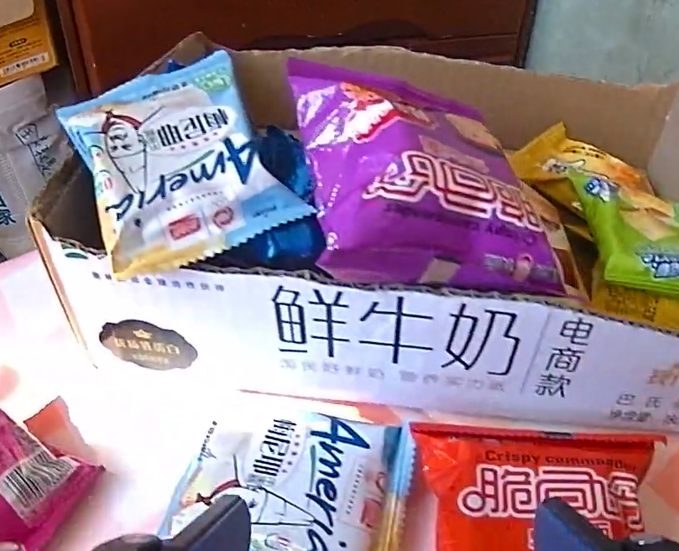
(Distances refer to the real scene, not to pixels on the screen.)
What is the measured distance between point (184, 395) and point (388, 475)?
0.090 metres

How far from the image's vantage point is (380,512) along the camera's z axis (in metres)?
0.199

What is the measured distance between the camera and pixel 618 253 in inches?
8.91

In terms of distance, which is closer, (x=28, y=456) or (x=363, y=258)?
(x=363, y=258)

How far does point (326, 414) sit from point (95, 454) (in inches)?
3.72

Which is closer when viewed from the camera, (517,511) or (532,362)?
(517,511)

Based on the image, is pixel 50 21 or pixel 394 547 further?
pixel 50 21

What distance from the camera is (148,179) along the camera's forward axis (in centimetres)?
20.6

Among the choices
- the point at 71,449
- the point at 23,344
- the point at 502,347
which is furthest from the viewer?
the point at 23,344

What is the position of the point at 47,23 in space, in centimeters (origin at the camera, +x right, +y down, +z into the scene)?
(-29.5, -26.1, 54.8)

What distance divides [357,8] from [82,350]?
0.402 m

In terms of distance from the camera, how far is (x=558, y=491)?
18.5cm

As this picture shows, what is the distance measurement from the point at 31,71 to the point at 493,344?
577 millimetres

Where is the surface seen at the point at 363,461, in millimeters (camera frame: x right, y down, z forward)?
(8, 64, 209)

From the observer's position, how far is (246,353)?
0.228 meters

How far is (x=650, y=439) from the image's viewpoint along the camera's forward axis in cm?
20.2

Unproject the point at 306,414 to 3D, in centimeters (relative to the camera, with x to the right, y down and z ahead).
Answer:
(-1.2, 5.1, 22.7)

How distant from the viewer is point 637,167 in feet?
1.156

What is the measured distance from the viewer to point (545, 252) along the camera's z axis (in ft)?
0.652

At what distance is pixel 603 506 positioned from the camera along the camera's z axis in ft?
0.589

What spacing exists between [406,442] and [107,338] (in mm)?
124

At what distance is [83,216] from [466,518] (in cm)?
17.5

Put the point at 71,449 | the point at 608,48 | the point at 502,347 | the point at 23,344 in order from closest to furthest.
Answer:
the point at 502,347 → the point at 71,449 → the point at 23,344 → the point at 608,48
